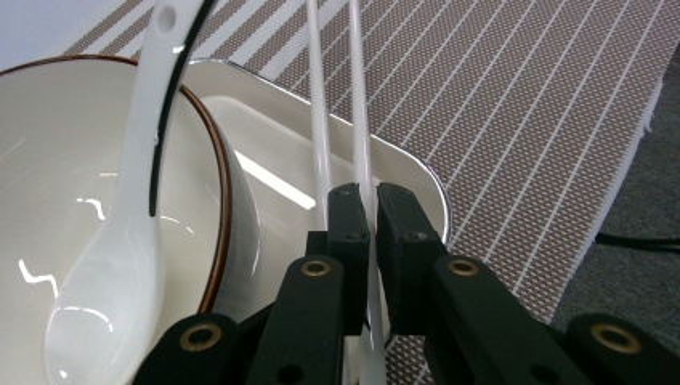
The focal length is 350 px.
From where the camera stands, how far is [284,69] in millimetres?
181

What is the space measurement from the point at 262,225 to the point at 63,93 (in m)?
0.078

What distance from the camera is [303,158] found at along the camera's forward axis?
0.155 metres

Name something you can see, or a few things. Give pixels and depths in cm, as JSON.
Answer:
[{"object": "tray", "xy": [287, 143], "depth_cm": 15.9}, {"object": "striped mat", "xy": [520, 103], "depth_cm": 15.3}]

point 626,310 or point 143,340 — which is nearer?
point 143,340

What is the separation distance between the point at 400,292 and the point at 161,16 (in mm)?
86

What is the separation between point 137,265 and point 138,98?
1.95 inches

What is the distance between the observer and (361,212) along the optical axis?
9.1 cm

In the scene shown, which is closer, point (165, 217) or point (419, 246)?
point (419, 246)

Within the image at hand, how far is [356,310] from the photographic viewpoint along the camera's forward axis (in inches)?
3.14

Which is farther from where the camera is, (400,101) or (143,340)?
(400,101)

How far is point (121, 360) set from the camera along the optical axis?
0.107m

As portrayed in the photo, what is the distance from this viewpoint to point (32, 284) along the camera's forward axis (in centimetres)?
11.9

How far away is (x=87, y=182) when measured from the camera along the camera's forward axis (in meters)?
0.118

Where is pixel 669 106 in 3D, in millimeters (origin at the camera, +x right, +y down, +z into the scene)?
(853, -223, 891)

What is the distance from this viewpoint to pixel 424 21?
7.16 inches

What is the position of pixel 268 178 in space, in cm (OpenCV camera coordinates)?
(-3.1, -0.6, 15.3)

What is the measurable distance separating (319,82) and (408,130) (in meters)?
0.048
